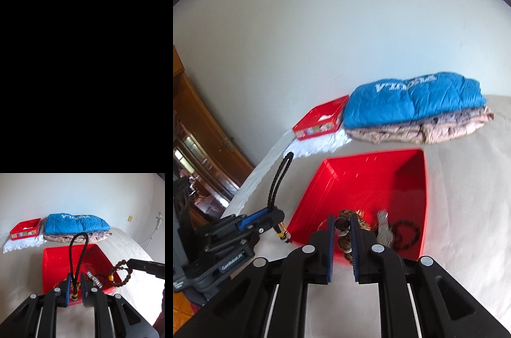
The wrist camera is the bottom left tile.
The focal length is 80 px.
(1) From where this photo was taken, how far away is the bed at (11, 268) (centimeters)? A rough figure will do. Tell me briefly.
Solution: Looking through the camera, the bed at (11, 268) is about 26 cm away.
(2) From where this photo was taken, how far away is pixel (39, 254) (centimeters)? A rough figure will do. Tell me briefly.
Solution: Looking through the camera, pixel (39, 254) is about 36 cm away.
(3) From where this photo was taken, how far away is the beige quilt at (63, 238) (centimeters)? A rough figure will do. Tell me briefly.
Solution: Looking through the camera, the beige quilt at (63, 238) is about 47 cm away.
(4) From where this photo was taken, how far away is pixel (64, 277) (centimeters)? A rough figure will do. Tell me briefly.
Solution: Looking through the camera, pixel (64, 277) is about 29 cm away.
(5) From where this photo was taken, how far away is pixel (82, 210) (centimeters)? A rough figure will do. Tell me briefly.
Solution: Looking through the camera, pixel (82, 210) is about 67 cm away.
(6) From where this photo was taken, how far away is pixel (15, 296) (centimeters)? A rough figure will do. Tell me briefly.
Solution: Looking through the camera, pixel (15, 296) is about 18 cm away.
